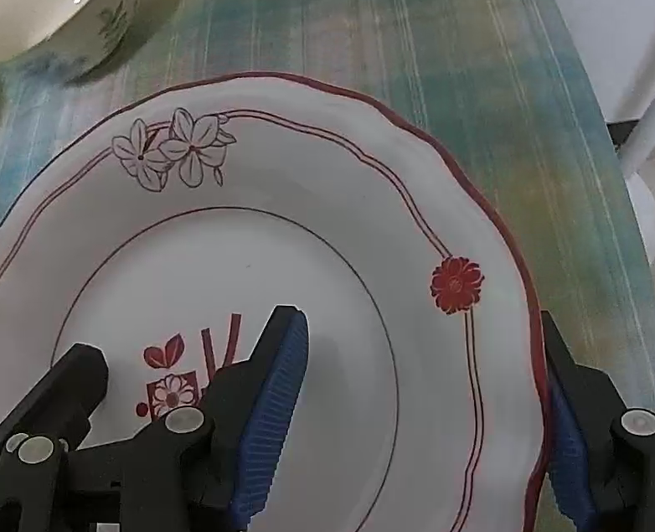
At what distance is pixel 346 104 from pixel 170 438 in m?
0.090

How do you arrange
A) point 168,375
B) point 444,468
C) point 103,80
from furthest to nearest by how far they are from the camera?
point 103,80 > point 168,375 > point 444,468

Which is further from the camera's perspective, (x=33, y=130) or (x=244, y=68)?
(x=33, y=130)

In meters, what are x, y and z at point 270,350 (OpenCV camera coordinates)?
(-0.012, 0.018, 0.106)

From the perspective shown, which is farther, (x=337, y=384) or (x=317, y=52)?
(x=317, y=52)

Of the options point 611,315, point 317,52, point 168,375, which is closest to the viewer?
point 168,375

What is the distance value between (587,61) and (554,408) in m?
0.763

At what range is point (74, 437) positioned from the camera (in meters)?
0.118

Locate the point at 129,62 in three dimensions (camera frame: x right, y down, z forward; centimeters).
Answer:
(-13.5, -12.7, 30.4)

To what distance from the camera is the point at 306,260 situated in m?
0.143

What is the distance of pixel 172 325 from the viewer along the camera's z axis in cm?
15.1

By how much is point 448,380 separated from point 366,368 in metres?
0.028

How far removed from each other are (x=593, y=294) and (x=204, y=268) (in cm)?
15.8

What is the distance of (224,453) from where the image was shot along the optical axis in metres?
0.079

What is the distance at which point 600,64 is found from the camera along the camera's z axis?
2.225ft

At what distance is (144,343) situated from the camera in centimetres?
15.1

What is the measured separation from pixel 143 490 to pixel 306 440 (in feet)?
0.217

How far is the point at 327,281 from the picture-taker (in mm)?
139

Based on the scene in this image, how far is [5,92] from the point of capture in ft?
1.092

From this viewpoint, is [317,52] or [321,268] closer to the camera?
[321,268]

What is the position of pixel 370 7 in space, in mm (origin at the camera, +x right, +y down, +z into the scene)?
(22, -149, 273)

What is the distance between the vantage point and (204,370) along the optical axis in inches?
5.67

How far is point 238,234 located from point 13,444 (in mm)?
92
